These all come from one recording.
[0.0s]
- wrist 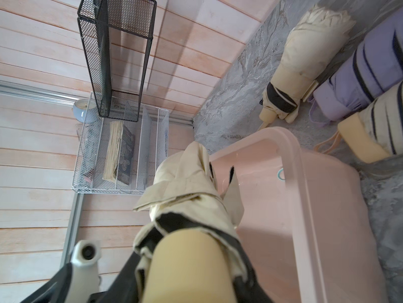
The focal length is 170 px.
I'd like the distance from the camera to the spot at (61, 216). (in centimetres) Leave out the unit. 54.1
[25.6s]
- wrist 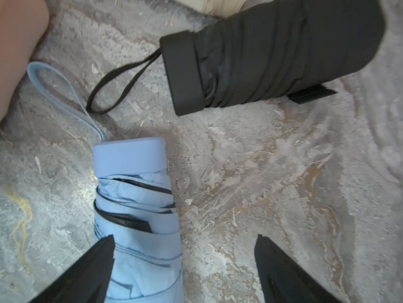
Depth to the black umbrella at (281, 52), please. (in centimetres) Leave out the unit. 12.3
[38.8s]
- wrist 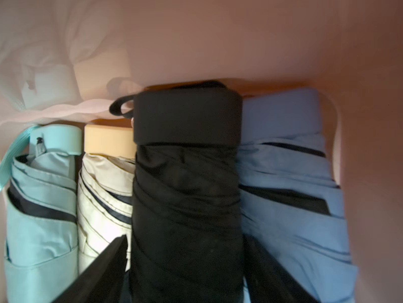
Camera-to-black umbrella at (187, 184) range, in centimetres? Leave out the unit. 7.7
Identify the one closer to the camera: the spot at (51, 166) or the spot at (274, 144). spot at (274, 144)
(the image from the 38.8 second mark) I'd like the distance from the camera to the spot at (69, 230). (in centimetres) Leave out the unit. 12.4
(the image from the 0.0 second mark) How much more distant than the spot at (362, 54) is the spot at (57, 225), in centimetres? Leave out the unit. 32.5
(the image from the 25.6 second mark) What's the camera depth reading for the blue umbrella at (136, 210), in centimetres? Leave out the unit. 11.0
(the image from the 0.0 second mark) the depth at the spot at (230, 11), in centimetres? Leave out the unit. 43.8
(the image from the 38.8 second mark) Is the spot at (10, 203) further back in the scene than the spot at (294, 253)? Yes
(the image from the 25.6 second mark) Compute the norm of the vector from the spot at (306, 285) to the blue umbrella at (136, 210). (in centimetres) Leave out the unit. 9.3
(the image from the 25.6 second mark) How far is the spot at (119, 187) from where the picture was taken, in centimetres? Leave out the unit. 10.9
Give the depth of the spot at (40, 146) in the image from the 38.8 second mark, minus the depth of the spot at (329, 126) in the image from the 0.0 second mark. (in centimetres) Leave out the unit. -15.4
